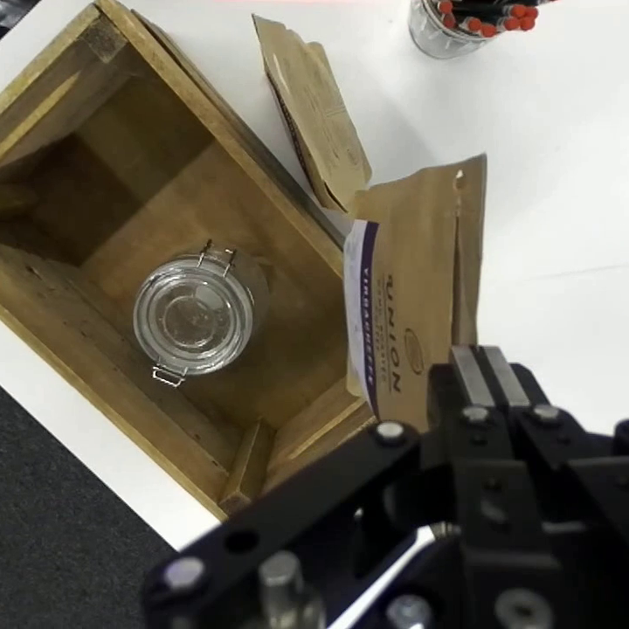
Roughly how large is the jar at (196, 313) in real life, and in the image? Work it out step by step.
Actual size ≈ 12.1 cm
Edges: (139, 343), (265, 278)
Size in pixels = √((265 - 139)² + (343 - 278)²) = 142 px
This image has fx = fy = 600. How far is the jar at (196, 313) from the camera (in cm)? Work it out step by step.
Distance from the camera = focal length × actual size / size in pixels = 600 × 12.1 / 142 = 51.1 cm
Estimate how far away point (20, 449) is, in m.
1.443
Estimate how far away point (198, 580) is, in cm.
8.2
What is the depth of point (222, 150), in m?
0.544
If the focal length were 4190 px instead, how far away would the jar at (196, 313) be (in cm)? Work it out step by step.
Distance from the camera = focal length × actual size / size in pixels = 4190 × 12.1 / 142 = 357.0 cm
